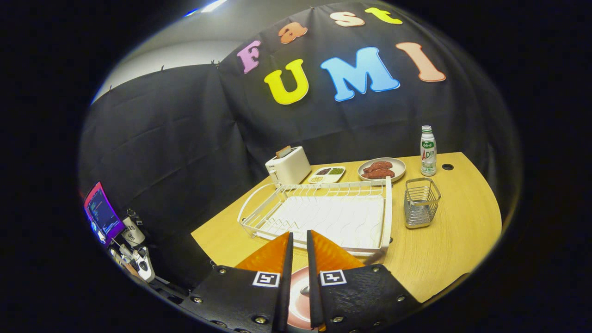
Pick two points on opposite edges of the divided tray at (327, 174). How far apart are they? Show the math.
True size: about 15.8 cm
Edges: (310, 176), (343, 174)
Apparent size = sqrt((343 - 310)^2 + (176 - 174)^2) = 33 px
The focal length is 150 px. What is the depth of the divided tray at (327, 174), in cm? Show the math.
Depth = focal length * true size / apparent size = 150 * 15.8 / 33 = 71.8 cm
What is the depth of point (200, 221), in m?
0.82
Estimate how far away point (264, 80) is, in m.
0.81
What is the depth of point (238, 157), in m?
1.11
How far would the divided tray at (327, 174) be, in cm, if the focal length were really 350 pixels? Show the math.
Depth = focal length * true size / apparent size = 350 * 15.8 / 33 = 167.6 cm
